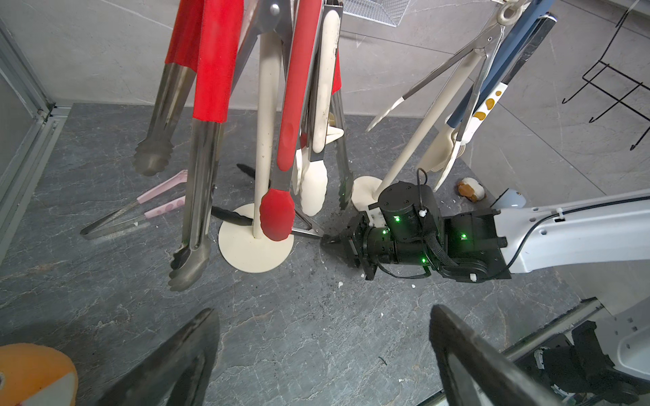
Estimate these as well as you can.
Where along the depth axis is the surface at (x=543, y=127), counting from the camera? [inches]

26.0

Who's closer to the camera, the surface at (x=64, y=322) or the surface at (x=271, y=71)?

surface at (x=271, y=71)

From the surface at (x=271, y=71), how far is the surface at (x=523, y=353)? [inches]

25.1

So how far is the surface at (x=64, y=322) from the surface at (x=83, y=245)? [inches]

4.2

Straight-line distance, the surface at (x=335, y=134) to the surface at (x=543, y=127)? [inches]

29.7

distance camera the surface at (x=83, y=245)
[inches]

14.0

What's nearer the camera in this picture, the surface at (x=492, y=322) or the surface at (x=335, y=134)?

surface at (x=335, y=134)

